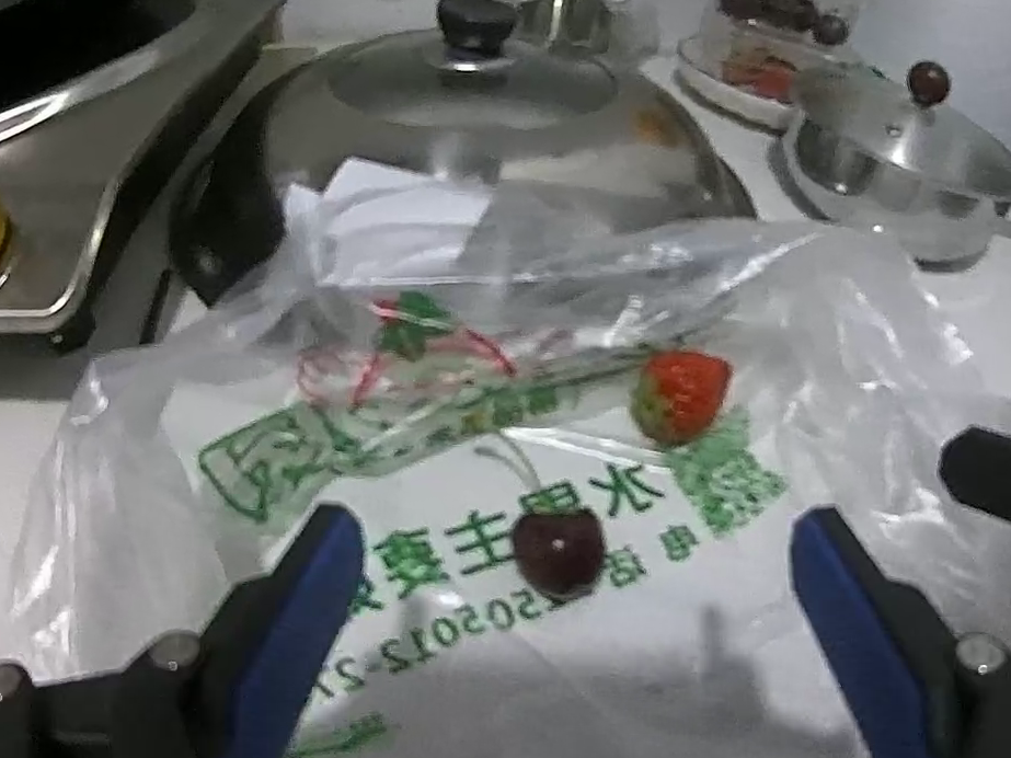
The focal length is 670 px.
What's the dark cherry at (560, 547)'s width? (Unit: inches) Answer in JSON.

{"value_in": 1.0}

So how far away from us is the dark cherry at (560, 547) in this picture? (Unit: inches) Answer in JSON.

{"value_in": 7.4}

